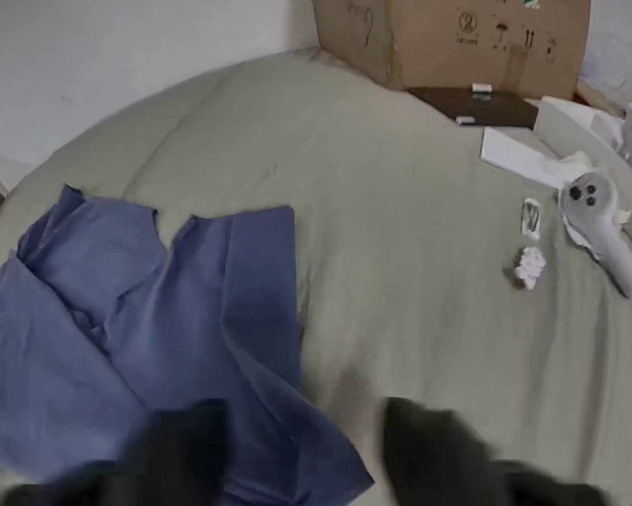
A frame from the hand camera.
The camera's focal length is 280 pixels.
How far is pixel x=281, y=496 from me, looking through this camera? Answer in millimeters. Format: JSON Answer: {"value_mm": 119}
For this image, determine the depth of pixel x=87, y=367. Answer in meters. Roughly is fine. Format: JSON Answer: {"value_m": 0.17}
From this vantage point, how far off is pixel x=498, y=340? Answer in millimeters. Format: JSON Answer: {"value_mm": 145}
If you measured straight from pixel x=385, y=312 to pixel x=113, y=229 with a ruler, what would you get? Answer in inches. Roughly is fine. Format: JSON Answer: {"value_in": 11}
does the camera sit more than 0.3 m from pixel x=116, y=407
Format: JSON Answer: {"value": false}
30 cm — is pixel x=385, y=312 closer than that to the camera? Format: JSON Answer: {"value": true}
